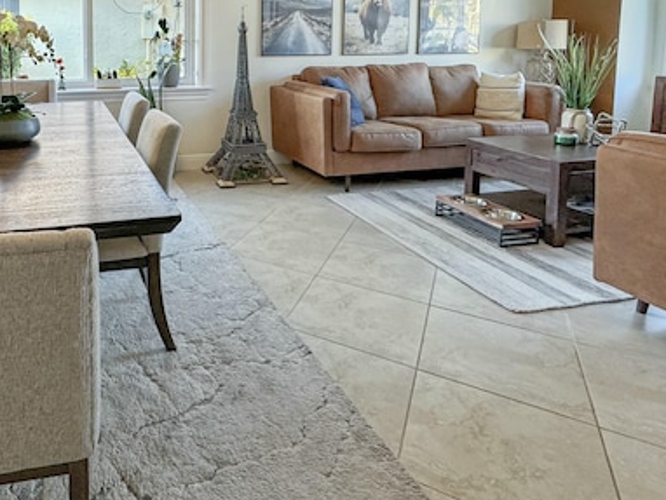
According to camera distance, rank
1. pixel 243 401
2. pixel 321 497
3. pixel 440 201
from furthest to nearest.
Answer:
pixel 440 201
pixel 243 401
pixel 321 497

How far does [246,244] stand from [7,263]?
320 centimetres

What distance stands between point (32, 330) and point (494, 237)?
11.5ft

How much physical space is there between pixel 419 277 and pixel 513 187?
8.21 feet

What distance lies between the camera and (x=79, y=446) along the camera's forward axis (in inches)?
54.0

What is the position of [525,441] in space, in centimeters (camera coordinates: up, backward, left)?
(-55, -230, -55)

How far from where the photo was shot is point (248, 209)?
5.26 m

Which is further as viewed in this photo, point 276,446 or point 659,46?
point 659,46

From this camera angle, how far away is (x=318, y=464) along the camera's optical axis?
212 centimetres

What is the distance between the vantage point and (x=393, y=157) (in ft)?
19.4

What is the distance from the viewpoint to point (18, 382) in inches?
50.2

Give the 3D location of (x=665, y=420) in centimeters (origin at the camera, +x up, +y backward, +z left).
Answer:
(-52, -245, -101)

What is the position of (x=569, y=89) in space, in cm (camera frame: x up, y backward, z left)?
(127, -647, -187)

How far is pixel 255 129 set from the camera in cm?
630

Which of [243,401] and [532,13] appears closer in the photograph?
[243,401]

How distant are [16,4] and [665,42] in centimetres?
526

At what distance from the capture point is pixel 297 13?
6744mm

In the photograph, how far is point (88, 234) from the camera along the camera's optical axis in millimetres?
1251

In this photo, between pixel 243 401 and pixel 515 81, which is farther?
pixel 515 81

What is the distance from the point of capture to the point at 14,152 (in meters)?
2.74

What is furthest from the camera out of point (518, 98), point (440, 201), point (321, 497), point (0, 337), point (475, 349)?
point (518, 98)

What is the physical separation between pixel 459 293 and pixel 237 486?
1.86 meters

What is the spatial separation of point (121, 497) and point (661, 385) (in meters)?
1.79
